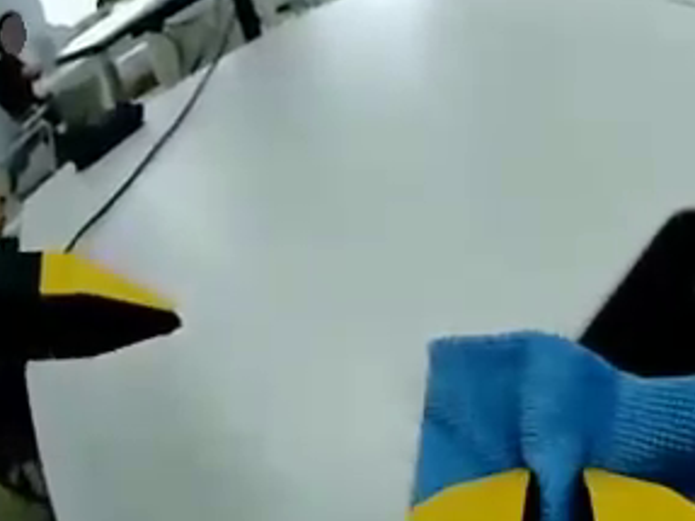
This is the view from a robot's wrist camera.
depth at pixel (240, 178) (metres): 0.326
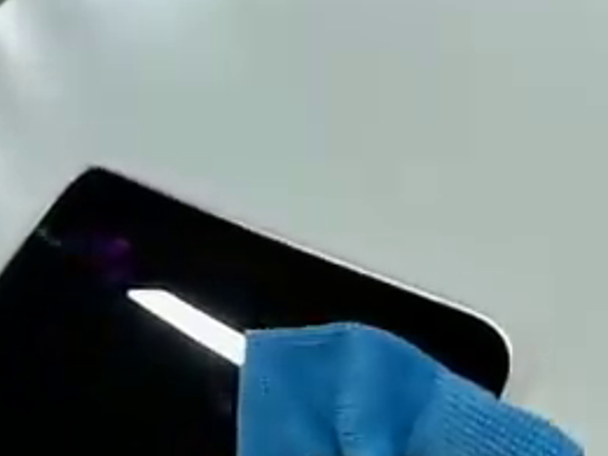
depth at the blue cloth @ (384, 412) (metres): 0.113
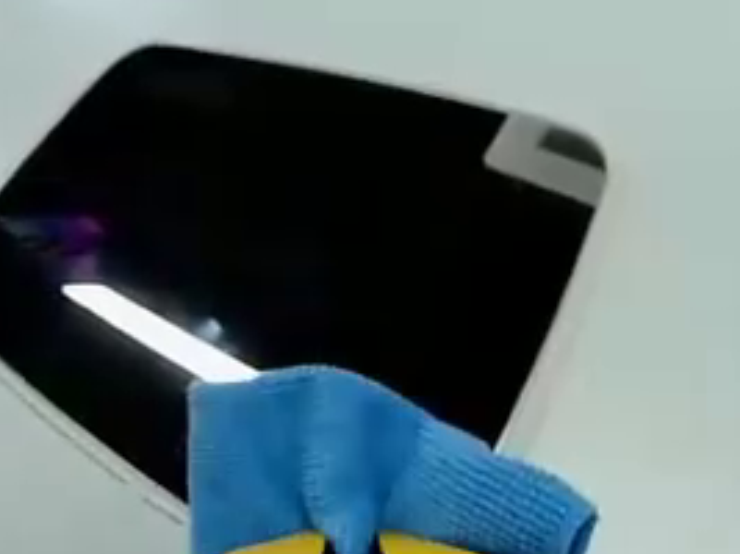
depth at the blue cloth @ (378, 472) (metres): 0.115
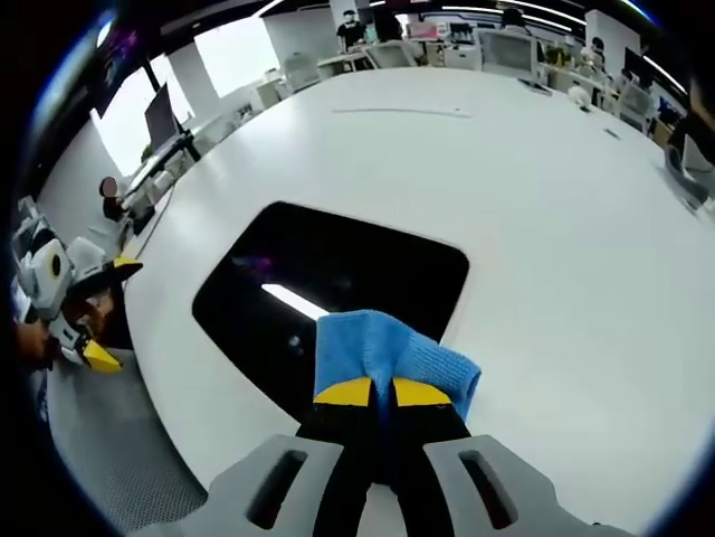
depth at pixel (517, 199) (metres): 0.189
